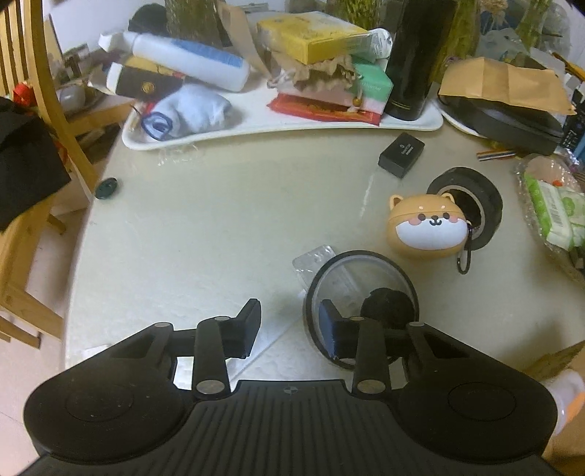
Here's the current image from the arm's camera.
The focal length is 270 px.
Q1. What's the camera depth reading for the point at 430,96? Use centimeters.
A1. 34.5

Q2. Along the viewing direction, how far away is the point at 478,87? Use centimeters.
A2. 24.3

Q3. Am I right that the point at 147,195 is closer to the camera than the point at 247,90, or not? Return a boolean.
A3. True

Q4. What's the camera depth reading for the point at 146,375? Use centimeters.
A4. 6.0

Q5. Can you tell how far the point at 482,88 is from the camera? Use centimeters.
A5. 24.0

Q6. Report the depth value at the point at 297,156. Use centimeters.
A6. 27.3

